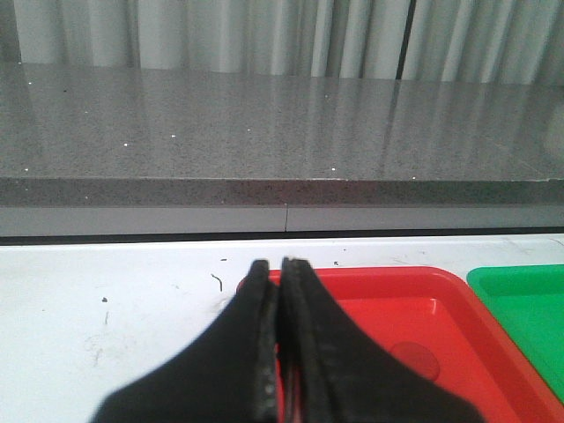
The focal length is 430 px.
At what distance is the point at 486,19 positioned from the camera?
47.82 inches

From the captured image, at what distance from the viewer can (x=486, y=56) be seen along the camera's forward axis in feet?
4.11

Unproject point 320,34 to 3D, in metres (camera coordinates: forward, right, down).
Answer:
(1.159, 0.100, -0.420)

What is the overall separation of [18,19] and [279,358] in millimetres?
1211

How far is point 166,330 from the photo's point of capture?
0.45 meters

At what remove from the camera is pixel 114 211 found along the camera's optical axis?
57.1 centimetres

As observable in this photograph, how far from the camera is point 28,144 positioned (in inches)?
24.58

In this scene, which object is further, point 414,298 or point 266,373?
point 414,298

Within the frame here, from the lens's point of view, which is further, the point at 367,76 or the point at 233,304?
the point at 367,76

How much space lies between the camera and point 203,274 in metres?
0.54

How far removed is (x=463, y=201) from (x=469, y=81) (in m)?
0.80

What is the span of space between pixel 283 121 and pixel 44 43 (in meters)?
0.69

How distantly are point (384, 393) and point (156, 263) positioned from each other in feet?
1.72

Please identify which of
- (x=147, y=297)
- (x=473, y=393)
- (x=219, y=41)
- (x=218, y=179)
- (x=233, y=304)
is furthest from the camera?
(x=219, y=41)

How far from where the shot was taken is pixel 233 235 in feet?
2.04

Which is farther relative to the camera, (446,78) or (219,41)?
(446,78)

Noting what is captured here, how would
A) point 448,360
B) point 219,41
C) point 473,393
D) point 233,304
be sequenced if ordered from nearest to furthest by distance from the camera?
point 233,304
point 473,393
point 448,360
point 219,41

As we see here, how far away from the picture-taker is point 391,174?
614mm

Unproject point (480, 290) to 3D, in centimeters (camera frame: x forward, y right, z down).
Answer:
(49.4, 22.5, 11.2)

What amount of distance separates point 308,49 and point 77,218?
83.1cm

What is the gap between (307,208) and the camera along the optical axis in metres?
0.61

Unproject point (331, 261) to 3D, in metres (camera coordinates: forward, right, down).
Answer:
(0.582, 0.066, 0.094)

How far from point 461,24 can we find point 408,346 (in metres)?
1.08
